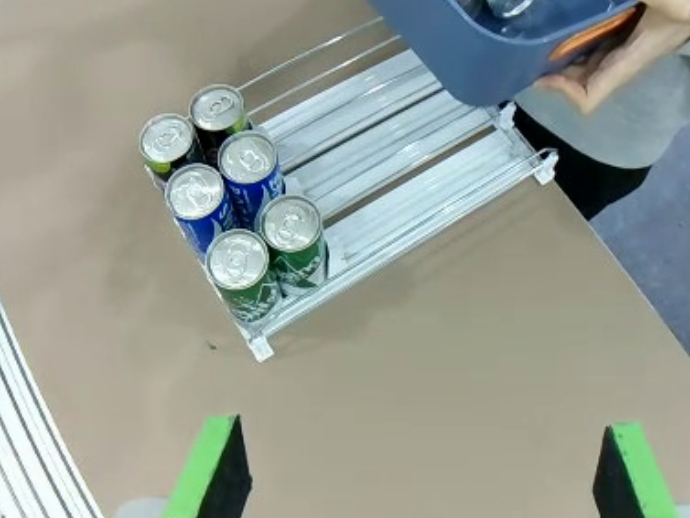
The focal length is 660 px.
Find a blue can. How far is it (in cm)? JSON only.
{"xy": [194, 194], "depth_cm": 53.4}
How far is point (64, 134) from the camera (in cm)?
70.0
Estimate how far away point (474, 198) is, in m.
0.706
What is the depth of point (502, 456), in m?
0.619
